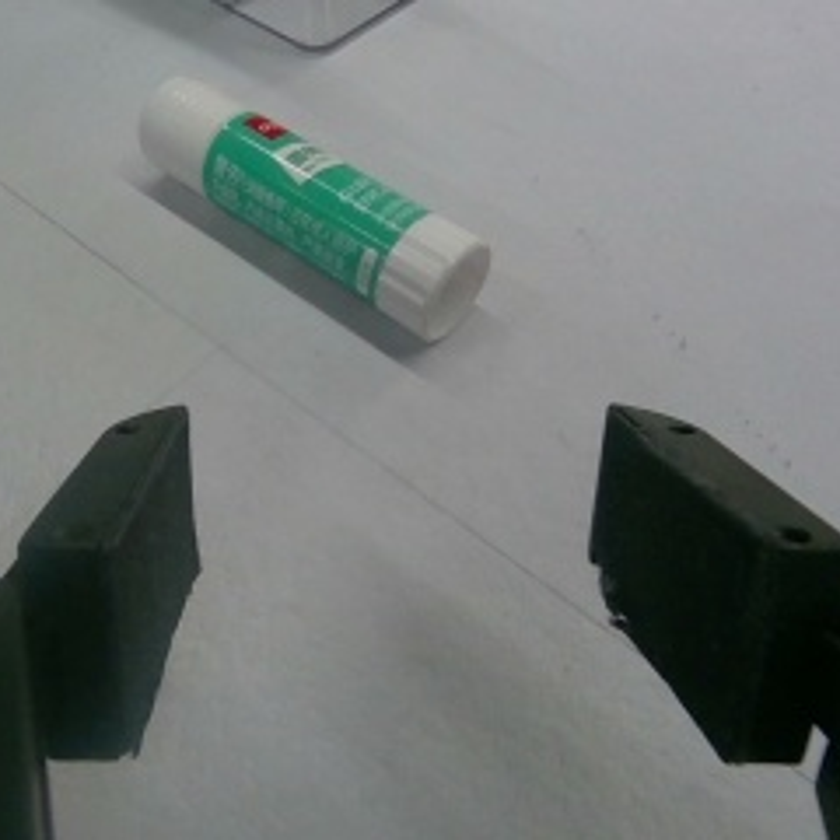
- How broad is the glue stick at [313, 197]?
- About 0.023 m.
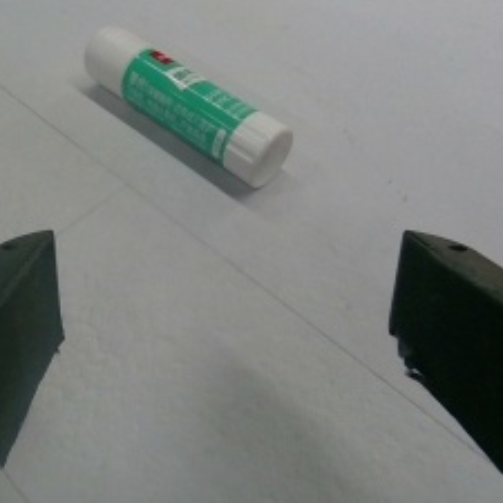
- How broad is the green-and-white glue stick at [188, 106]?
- About 0.025 m.
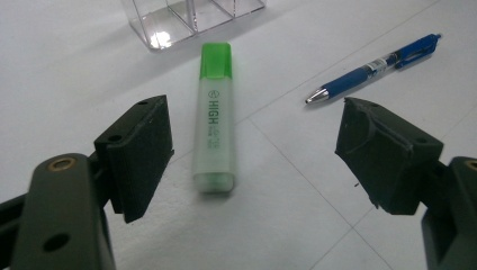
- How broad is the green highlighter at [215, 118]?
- About 0.023 m.
